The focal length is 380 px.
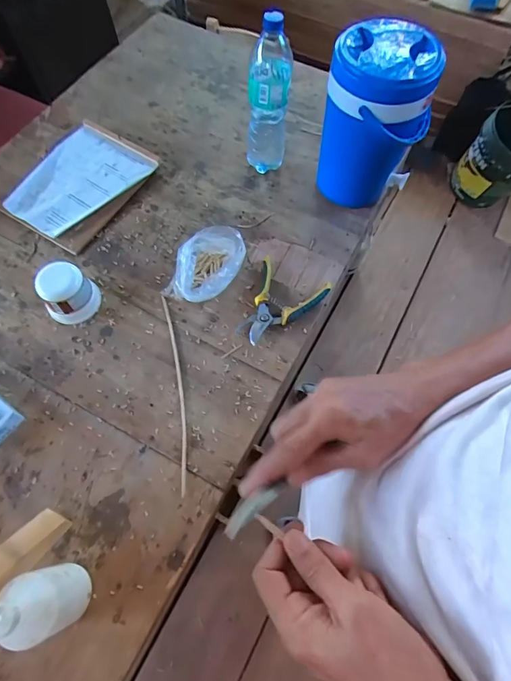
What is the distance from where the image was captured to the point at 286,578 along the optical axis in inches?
10.30

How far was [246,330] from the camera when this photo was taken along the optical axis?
682 mm

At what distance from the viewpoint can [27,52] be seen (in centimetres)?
144.4

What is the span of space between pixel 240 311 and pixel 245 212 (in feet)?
0.759

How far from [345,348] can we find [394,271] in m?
0.414

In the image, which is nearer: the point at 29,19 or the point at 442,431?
the point at 442,431

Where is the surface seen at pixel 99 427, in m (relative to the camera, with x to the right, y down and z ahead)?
(-0.254, 0.141, 0.617)

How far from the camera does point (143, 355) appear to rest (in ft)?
2.184

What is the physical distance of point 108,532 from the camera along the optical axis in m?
0.554

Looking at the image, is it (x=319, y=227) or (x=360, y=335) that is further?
(x=360, y=335)

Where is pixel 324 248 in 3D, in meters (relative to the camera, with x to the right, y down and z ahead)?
(0.140, -0.186, 0.780)

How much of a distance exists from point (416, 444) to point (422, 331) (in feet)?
4.712

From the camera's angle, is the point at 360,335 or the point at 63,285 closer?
the point at 63,285

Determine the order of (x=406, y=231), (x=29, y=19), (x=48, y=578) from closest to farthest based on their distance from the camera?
(x=48, y=578), (x=29, y=19), (x=406, y=231)

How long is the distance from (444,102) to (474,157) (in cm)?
36.1

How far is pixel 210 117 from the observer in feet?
3.016

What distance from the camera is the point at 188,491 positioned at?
1.889 feet

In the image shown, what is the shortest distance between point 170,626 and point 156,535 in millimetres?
780

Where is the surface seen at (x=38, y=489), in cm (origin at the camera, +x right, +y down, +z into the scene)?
(-33.1, 22.7, 57.7)

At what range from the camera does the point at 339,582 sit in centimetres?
24.8

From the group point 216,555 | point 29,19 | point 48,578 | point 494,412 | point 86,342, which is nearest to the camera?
point 494,412

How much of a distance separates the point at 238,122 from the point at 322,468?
0.882 meters

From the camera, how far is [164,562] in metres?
0.535
